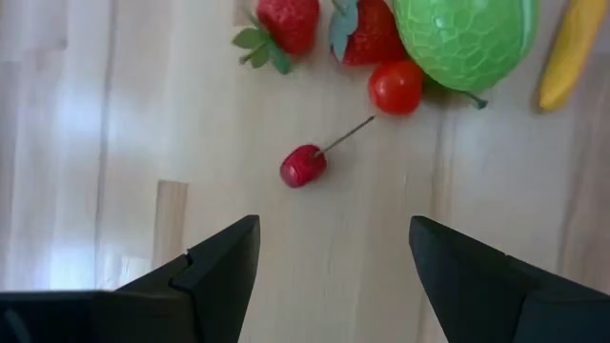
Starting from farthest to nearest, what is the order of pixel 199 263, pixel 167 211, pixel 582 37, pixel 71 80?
1. pixel 71 80
2. pixel 167 211
3. pixel 582 37
4. pixel 199 263

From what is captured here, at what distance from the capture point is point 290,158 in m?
0.158

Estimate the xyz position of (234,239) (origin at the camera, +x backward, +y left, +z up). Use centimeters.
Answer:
(-8.3, 2.0, -1.8)

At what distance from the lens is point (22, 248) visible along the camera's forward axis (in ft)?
0.755

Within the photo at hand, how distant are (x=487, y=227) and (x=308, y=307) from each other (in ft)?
0.332

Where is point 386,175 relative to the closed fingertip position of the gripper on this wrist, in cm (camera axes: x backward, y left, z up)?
(-5.0, -3.1, 1.8)

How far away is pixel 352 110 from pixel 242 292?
110 mm

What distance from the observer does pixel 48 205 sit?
0.223 metres

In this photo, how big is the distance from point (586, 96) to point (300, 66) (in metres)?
0.136

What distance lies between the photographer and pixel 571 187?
138 mm

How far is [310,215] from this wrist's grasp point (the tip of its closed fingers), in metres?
0.061

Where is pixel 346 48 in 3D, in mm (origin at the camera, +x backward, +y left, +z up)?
(-139, -18, 57)

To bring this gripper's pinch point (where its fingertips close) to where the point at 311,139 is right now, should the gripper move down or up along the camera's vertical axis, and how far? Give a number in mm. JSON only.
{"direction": "up", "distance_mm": 38}

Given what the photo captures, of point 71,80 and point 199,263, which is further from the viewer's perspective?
point 71,80

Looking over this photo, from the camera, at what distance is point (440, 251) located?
86mm

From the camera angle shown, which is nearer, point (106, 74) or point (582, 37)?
point (582, 37)

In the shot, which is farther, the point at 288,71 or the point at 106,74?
the point at 106,74

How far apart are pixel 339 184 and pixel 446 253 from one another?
3.44 inches

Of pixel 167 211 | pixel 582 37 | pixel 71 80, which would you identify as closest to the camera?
pixel 582 37

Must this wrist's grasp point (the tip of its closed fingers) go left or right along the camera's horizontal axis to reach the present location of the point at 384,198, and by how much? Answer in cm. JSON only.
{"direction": "right", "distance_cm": 3.0}

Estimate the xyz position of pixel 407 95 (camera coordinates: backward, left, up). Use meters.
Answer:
(-0.139, -0.045, 0.036)

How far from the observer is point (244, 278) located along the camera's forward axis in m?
0.087

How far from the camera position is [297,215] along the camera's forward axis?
0.172 metres

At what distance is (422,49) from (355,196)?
77 mm

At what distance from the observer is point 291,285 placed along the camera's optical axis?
17.3 centimetres

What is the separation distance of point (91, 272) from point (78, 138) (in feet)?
0.310

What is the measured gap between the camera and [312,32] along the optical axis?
156mm
